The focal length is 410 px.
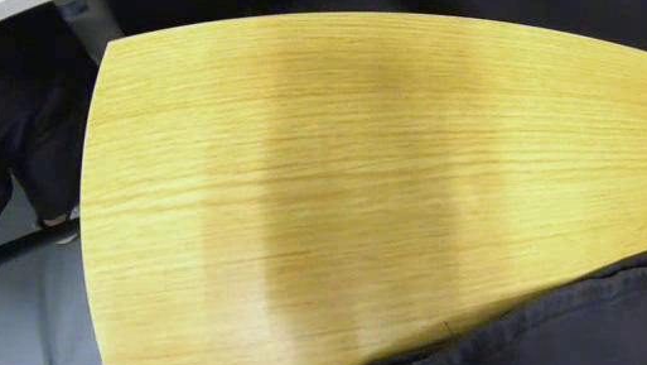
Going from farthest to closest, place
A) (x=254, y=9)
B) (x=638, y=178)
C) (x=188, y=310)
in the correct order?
(x=254, y=9) > (x=638, y=178) > (x=188, y=310)

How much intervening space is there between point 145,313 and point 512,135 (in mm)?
171

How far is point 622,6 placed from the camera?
1.548 feet

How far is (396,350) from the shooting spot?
132 millimetres

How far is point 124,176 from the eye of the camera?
0.490 feet

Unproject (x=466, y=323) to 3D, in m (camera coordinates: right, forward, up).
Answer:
(0.052, 0.136, -0.060)

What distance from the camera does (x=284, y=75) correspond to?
6.57 inches

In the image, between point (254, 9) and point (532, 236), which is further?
point (254, 9)

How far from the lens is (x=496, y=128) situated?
165 mm

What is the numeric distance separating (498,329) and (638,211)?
109 millimetres

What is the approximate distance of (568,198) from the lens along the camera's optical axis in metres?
0.16

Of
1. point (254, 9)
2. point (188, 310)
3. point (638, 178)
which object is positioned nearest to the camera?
point (188, 310)

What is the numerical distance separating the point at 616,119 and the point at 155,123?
0.22 m

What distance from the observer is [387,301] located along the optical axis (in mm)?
138

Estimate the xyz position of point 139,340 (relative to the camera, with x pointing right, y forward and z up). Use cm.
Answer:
(-7.3, 12.9, -5.8)

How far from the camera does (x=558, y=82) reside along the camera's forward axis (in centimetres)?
17.8

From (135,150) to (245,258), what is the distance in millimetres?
69

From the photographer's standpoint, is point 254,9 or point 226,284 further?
point 254,9

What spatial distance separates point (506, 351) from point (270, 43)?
0.578 feet

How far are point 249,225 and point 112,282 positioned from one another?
0.196 feet

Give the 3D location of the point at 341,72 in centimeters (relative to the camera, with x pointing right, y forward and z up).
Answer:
(0.5, 16.9, 5.3)

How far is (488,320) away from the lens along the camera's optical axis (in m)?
0.14
